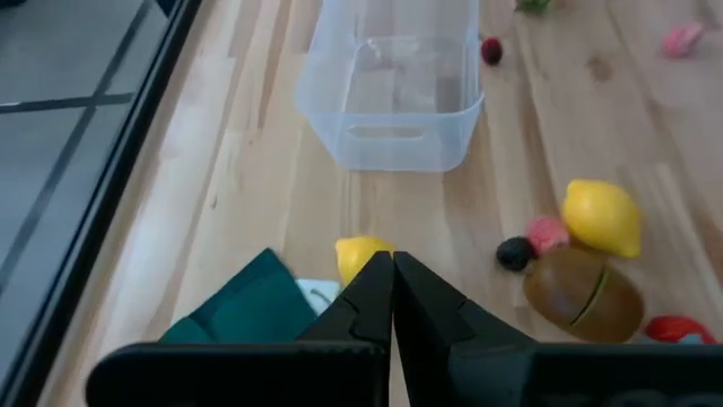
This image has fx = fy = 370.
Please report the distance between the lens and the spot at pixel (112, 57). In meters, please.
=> The spot at pixel (112, 57) sits about 2.059m away.
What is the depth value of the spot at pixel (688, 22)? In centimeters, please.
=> 35.0cm.
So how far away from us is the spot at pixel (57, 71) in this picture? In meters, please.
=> That's 2.074m.
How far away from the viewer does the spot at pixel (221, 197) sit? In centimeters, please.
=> Around 34.7cm.
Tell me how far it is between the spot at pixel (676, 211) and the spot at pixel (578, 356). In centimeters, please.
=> Roughly 31.5cm.
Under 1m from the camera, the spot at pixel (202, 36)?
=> Yep.
